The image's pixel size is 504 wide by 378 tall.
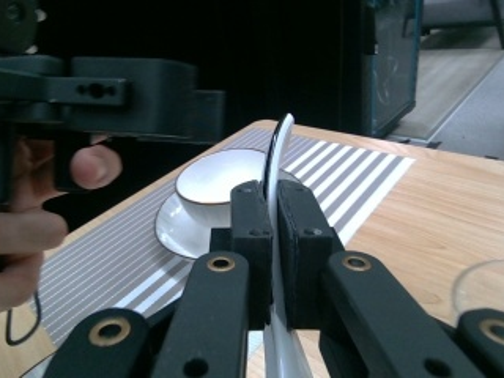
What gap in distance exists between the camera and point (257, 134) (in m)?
0.625

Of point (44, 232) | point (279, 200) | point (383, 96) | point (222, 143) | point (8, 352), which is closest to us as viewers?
point (279, 200)

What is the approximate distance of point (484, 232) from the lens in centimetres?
34.4

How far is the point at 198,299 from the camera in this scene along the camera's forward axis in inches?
2.23

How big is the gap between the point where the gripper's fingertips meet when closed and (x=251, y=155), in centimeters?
30.2

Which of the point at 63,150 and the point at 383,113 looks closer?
the point at 63,150

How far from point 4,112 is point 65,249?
38.4 centimetres

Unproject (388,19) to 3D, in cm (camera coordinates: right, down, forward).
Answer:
(60.0, -74.8, 152.7)

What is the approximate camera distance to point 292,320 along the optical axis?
3.01 inches

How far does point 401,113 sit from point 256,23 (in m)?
0.959

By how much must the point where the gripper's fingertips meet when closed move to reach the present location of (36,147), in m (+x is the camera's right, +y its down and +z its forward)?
(-0.110, -0.029, 0.050)

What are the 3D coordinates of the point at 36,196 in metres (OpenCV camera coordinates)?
(-0.107, 0.004, 0.165)

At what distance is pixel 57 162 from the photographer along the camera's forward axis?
15.2 cm

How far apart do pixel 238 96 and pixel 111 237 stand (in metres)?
1.185

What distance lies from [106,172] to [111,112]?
0.052 m

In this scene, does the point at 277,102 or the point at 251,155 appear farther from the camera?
the point at 277,102

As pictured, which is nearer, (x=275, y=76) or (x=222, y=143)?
(x=222, y=143)

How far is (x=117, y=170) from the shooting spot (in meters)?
0.158

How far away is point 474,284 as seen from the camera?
21.0 cm

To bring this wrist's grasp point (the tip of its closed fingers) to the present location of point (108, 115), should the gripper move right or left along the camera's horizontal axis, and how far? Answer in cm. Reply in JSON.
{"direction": "left", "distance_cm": 5.0}

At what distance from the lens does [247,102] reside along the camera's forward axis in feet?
5.125

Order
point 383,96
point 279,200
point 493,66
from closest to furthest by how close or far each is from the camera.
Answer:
point 279,200, point 383,96, point 493,66

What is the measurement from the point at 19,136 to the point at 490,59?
3.218 m

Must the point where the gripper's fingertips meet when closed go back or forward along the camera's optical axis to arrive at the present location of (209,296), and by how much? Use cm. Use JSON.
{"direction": "back", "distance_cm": 5.5}

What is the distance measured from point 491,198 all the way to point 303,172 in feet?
0.732

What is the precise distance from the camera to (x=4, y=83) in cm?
9.7

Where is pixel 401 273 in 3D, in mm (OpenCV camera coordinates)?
(137, 78, 319)
